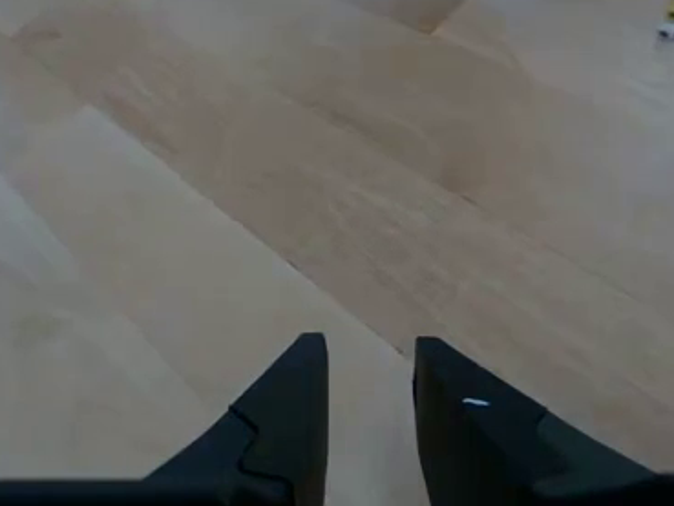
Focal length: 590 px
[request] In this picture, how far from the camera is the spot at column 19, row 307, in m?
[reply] Approximately 0.190 meters.
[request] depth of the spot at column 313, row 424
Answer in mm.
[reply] Looks like 78 millimeters.
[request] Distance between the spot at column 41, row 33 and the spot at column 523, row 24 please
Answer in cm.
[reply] approx 20.6 centimeters
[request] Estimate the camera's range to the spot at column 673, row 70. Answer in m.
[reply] 0.167 meters from the camera.
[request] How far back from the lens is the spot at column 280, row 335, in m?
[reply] Estimated at 0.161 meters.
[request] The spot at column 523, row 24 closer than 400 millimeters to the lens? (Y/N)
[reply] Y
